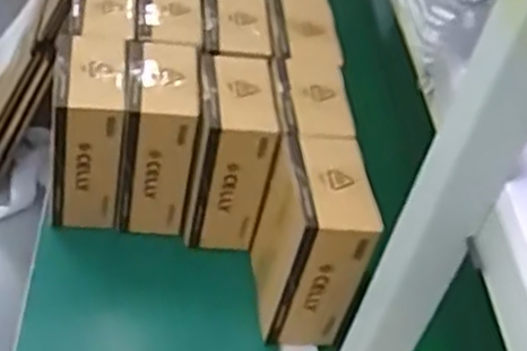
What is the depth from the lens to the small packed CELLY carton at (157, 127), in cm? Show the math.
Edges: (168, 43), (158, 235)
Real span across the view ≈ 24.4 cm
Apparent span = √((168 − 158)² + (235 − 43)²) = 192 px
Focal length ≈ 810 px
Distance = focal length × real span / apparent span = 810 × 24.4 / 192 = 102.9 cm
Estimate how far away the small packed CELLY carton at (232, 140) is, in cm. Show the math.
Edges: (244, 56), (223, 250)
Real span across the view ≈ 24.5 cm
Apparent span = √((244 − 223)² + (250 − 56)²) = 195 px
Distance = focal length × real span / apparent span = 810 × 24.5 / 195 = 101.8 cm
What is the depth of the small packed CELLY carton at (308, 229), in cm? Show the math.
Edges: (348, 138), (288, 346)
Real span across the view ≈ 24.4 cm
Apparent span = √((348 − 288)² + (346 − 138)²) = 216 px
Distance = focal length × real span / apparent span = 810 × 24.4 / 216 = 91.5 cm
